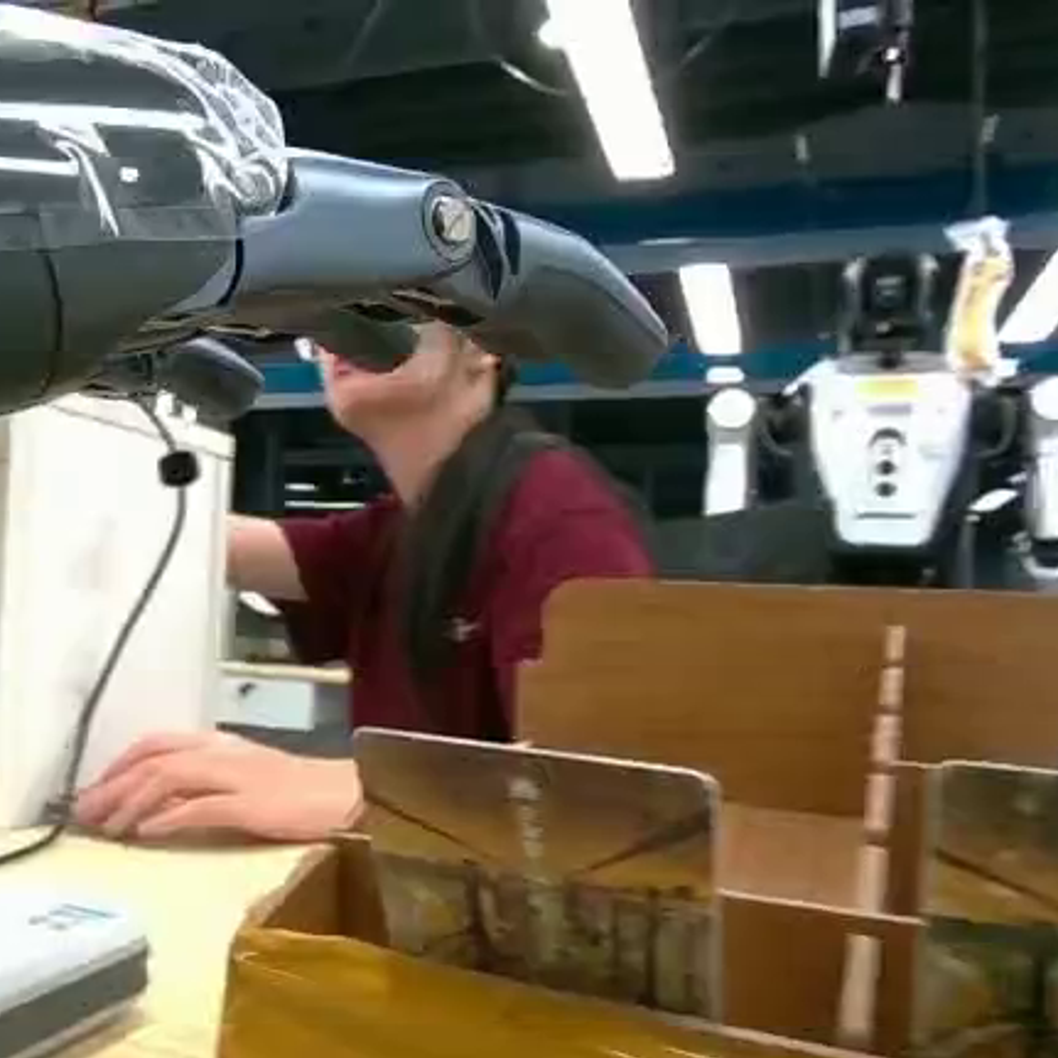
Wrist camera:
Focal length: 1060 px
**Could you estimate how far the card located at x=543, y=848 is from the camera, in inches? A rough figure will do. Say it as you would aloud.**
six inches

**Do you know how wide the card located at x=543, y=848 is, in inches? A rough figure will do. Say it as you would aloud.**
two inches

